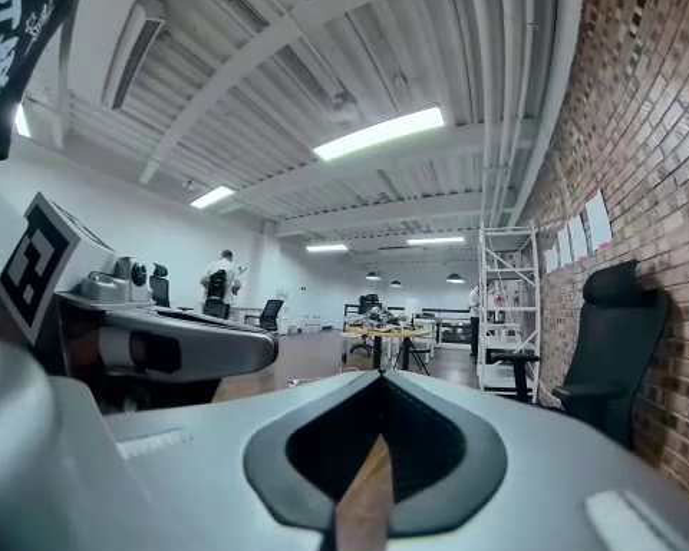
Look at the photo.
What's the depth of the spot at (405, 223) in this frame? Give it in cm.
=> The depth is 412.4 centimeters.
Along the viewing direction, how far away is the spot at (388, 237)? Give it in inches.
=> About 177.0 inches.
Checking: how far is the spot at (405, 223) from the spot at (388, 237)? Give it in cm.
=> I get 52.4 centimeters.
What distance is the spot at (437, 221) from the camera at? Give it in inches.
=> Close to 157.5 inches.
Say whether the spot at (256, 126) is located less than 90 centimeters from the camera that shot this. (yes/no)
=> No
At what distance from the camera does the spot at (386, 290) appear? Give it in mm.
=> Roughly 4787 millimeters from the viewpoint.
